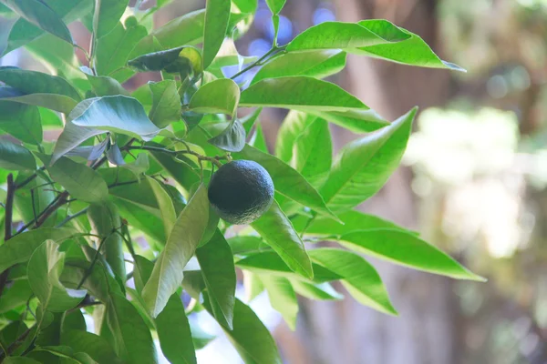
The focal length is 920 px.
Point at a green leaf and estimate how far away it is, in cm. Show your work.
Position in the image: (313, 101)
Edge pixels: (249, 86), (386, 123)
Apparent size = √((386 - 249)² + (123 - 86)²) = 142 px
Physical size ≈ 9.8 cm
Depth = focal length × physical size / apparent size = 920 × 9.8 / 142 = 63.5 cm
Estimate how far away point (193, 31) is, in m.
0.721
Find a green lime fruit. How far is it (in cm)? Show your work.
Position in the image: (241, 191)
Edge pixels: (215, 211), (267, 172)
Apparent size = √((267 - 215)² + (211 - 172)²) = 65 px
Physical size ≈ 4.2 cm
Depth = focal length × physical size / apparent size = 920 × 4.2 / 65 = 59.4 cm
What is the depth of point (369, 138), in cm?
70.5
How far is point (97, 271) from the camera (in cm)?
64.2
